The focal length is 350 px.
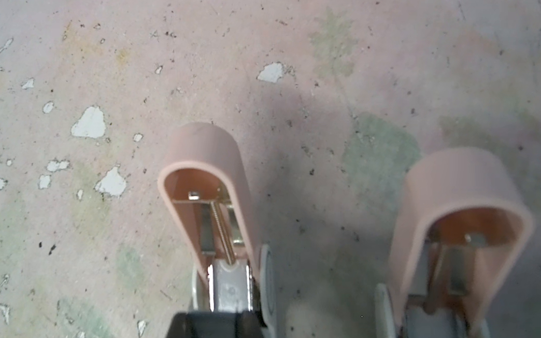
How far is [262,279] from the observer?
13.0 centimetres

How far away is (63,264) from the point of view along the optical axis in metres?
0.16

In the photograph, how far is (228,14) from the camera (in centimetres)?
17.7

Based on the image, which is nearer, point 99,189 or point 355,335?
point 355,335

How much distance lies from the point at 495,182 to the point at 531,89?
0.302ft

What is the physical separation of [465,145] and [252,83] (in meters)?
0.09

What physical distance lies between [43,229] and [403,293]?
0.537 feet

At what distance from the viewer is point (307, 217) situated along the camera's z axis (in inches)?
6.09

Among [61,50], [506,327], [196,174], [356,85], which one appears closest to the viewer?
[196,174]

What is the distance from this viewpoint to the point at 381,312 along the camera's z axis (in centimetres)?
13.0

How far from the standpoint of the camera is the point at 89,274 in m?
0.16

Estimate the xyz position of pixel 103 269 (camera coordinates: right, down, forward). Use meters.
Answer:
(-0.080, 0.045, 0.161)

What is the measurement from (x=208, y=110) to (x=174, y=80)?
0.084ft

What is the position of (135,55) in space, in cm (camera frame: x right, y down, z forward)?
(-7.5, -5.9, 18.0)

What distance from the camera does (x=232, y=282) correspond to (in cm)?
13.3

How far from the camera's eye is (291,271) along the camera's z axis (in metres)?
0.15

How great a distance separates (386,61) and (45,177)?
17.9cm

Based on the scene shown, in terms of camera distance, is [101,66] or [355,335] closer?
[355,335]

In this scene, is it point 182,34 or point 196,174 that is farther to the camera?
point 182,34

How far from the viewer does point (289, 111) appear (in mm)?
164

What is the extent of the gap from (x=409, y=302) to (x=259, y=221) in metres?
0.06

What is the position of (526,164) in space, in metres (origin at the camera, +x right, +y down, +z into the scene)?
(0.093, -0.003, 0.150)

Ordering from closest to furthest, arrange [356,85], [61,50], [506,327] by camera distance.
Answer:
[506,327] → [356,85] → [61,50]
